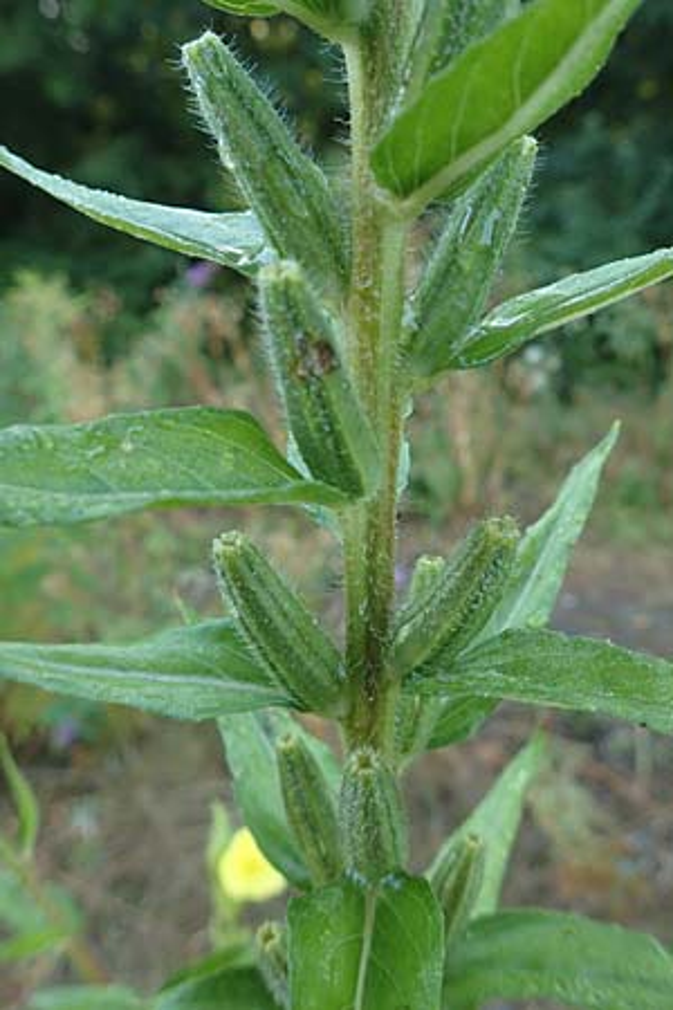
How much distance separates the camera from the seed capsule at (270, 164) in centimeters?
approx. 17 cm
Measure the lanceolate leaf at (550, 546) to the seed capsule at (270, 164), straight line. (in centimeters)
approx. 6 cm
If you stretched a string from pixel (330, 225) straight to pixel (478, 129), how long would it be in centimeters?
approx. 2 cm
So how far away from us is the lanceolate leaf at (550, 546) in this picture in centimeters?
approx. 21 cm
Along the viewing direction, how far away is pixel (366, 672) in centimeters?
approx. 18 cm
what is distance between pixel (366, 672) and pixel (555, 669)
(in centimeters)
approx. 2 cm
Range to pixel (330, 225) in centimeters?
approx. 17 cm
Give me the range from the camera to pixel (478, 129). (in centimeters)
approx. 16 cm
